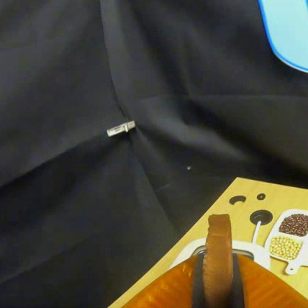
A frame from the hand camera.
Operator: What distance separates the white toaster @ 257,249 from the camera? No need to be exact.
Robot: Roughly 23 centimeters.
Operator: Tell me the distance from the camera to point 183,187. No need to be exact.
Robot: Roughly 83 centimeters.
Operator: Taking point 150,6 as the closer one, how much farther is point 113,40? No need to be exact.
Robot: Roughly 9 centimeters.
Operator: Quick sanity check: point 63,83 more than 80 centimeters out from the camera?
Robot: No.
Operator: Length of the straight line joining point 63,83 and the white toaster @ 257,249? No need to be exact.
Robot: Roughly 66 centimeters.
Operator: Estimate the distance from the camera to point 288,263. No need to be exact.
Robot: Roughly 33 centimeters.
